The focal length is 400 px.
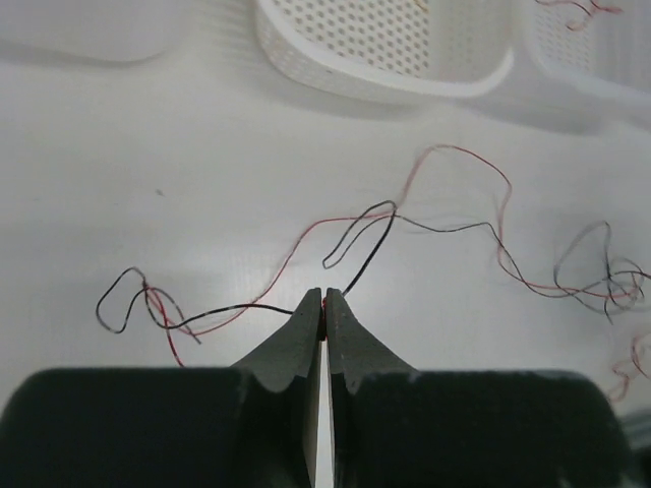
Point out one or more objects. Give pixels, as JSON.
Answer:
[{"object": "red cable", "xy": [347, 219]}]

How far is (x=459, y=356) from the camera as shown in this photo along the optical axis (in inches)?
16.00

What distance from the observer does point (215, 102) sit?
1.121ft

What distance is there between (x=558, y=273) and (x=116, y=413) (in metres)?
0.525

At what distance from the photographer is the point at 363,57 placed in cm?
38.1

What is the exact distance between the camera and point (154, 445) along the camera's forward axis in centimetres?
2.9

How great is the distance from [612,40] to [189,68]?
0.518 m

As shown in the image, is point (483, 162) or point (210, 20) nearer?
point (210, 20)

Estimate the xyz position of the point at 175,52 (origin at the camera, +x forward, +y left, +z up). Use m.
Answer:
(0.332, 0.116, 0.170)

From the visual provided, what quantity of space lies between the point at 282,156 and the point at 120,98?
137 millimetres

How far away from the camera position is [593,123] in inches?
19.52

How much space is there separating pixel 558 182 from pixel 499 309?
0.180 metres

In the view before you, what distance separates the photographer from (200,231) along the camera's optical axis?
13.07 inches

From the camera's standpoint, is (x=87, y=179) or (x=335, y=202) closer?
(x=87, y=179)

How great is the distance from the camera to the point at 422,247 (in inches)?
15.78

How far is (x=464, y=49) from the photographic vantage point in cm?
38.1

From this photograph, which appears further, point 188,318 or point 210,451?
point 188,318

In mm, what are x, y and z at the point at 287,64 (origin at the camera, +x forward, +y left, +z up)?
(332, 23, 160)
